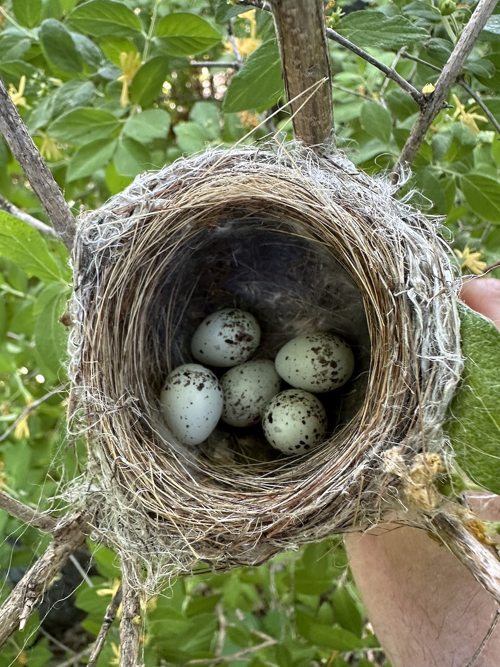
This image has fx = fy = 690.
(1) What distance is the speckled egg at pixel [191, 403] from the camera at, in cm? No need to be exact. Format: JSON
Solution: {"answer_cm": 16}
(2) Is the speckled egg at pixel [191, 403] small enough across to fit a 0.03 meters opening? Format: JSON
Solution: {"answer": true}
